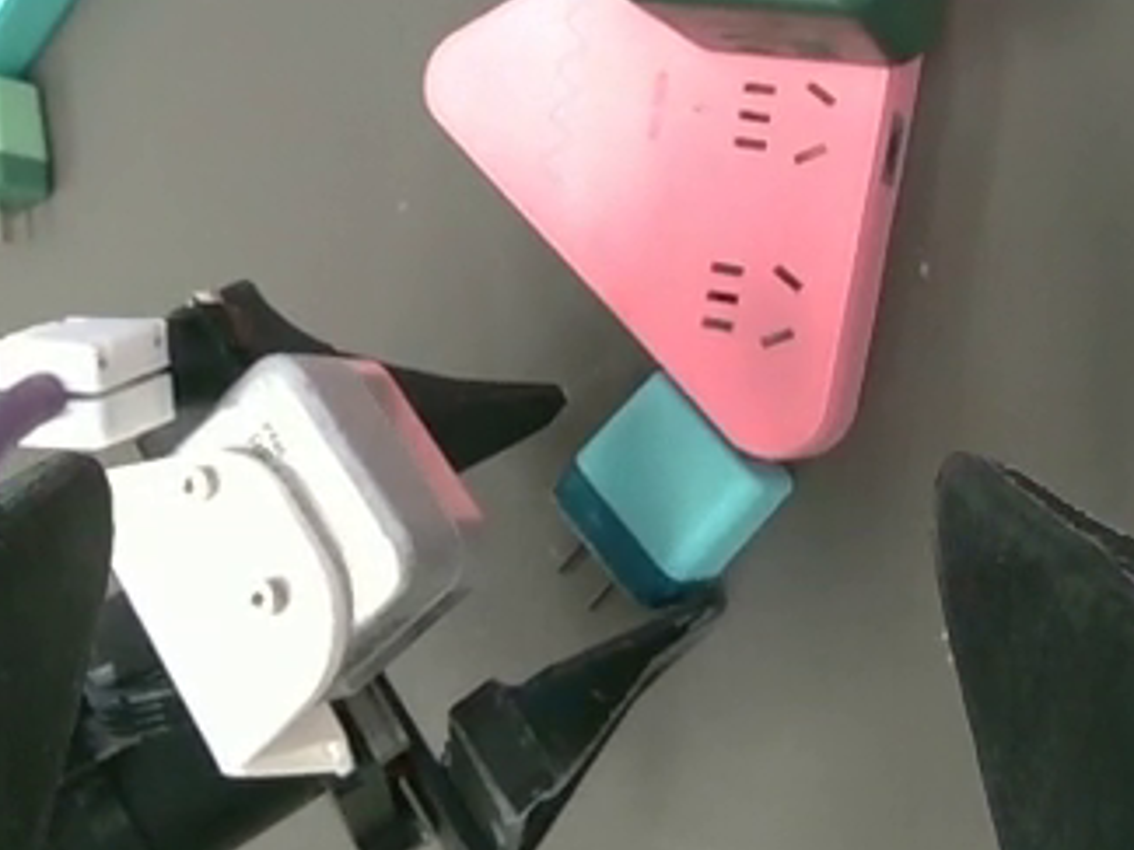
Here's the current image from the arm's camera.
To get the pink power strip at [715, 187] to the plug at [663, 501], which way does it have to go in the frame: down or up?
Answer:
down
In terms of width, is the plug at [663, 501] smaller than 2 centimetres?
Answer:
no
